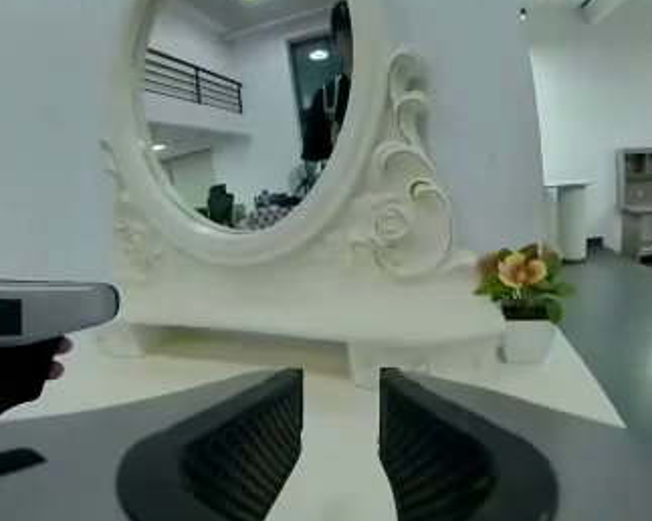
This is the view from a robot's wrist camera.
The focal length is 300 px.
A string stretched from the surface at (160, 249) to the surface at (602, 156) would measure 3.736 meters.
Between the surface at (160, 249) and the surface at (533, 39), the nearer to the camera turns out to be the surface at (160, 249).
For the surface at (124, 392) versus the surface at (548, 25), the deeper object is the surface at (548, 25).
The surface at (602, 156) is more remote from the camera than the surface at (400, 318) by 1.973 meters.
The surface at (511, 350) sits 0.340 meters from the camera.
